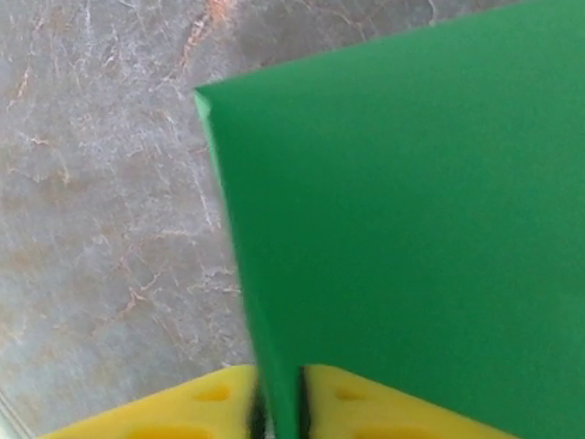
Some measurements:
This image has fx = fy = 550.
1. How much should the claw move across and up or down to aim at the thin bright green paper sheet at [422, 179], in cm?
right: 2.7 centimetres, up: 2.5 centimetres
2. How far forward is the thin bright green paper sheet, measured from the fingertips along where the gripper points, in cm?
roughly 2.9 centimetres
